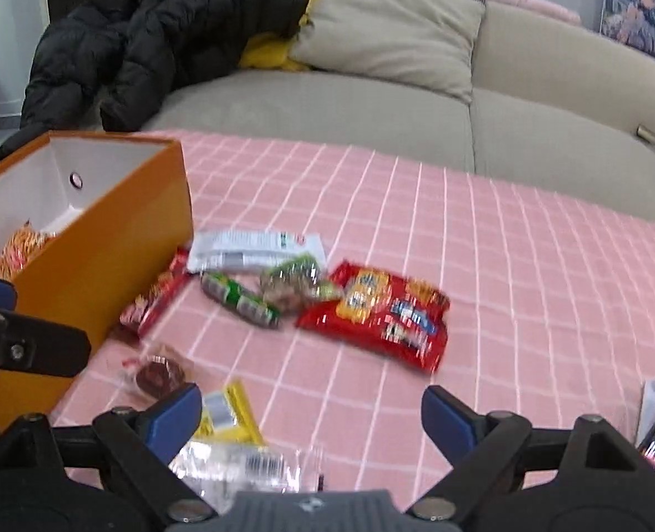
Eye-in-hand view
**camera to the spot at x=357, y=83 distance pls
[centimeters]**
88.6 centimeters.

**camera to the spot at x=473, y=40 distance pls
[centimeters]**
97.9 centimeters.

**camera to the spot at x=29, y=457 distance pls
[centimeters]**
6.5 centimeters.

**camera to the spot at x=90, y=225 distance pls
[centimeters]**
27.9 centimeters.

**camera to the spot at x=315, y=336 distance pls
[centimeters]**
34.3 centimeters.

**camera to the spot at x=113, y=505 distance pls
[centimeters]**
5.0 centimeters.

